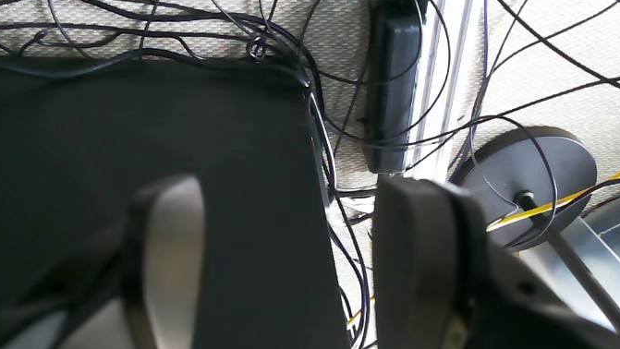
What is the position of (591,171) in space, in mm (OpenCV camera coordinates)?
(378, -2, 687)

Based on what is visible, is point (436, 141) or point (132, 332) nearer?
point (132, 332)

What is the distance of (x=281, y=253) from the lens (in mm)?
327

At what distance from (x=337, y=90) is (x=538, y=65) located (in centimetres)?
23.9

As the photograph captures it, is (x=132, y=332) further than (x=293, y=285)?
No

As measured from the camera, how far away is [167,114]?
45.6 cm

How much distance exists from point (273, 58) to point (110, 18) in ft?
0.552

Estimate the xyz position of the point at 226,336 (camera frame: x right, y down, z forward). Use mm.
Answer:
(-47, 91, 271)

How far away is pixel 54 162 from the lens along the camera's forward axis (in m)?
0.388

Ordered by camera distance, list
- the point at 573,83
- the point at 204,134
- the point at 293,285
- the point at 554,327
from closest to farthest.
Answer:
1. the point at 554,327
2. the point at 293,285
3. the point at 204,134
4. the point at 573,83

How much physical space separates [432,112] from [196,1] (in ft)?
0.955

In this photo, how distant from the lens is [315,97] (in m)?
0.585

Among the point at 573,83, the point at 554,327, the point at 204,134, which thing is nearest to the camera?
the point at 554,327

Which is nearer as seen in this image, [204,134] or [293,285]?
[293,285]

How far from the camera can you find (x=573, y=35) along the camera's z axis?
0.593m

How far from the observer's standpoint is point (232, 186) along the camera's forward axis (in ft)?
1.242

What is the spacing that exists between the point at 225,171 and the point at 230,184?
0.056 feet

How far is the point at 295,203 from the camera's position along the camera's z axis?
369 millimetres

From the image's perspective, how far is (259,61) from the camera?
55.5 centimetres

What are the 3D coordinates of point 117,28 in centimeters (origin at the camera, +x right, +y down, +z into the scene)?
(-19.6, -14.7, 53.1)

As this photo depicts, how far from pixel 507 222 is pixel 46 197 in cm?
58.9

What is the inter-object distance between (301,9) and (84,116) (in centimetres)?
24.1

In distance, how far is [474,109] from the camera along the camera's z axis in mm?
626
